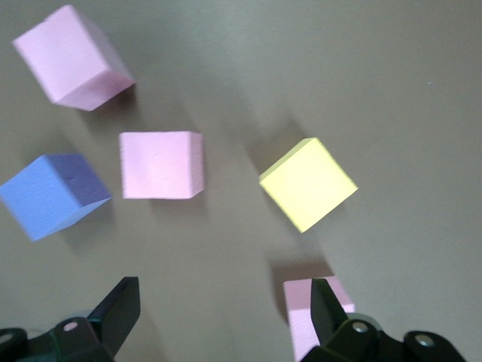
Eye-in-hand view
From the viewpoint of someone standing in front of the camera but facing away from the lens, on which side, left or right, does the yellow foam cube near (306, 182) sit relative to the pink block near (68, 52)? Right
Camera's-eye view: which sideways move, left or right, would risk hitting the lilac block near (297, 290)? Right
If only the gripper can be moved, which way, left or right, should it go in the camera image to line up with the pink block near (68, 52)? Left
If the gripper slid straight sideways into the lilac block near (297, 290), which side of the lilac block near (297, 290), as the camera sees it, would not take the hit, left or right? Right
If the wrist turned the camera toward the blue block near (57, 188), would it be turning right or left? Left
